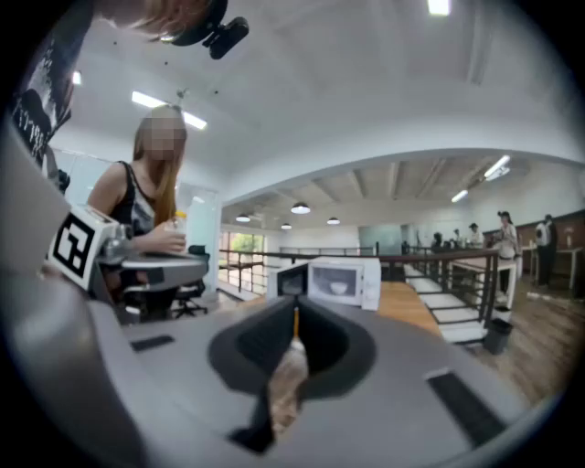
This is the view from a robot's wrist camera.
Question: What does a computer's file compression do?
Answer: It makes files take up less storage space.

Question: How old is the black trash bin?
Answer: The photo can't show how old the bin is.

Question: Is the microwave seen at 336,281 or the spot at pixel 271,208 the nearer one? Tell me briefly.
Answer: The closer one is the microwave seen at 336,281.

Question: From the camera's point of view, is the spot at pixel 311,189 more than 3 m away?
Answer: yes

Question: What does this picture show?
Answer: A wide fisheye view of a bright indoor workspace with a gripper in front, a microwave beyond it, a long-haired person on the left and more people in the background on the right.

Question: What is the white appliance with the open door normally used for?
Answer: Heating food

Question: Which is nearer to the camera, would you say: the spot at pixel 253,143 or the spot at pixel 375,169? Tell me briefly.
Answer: The spot at pixel 253,143 is in front.

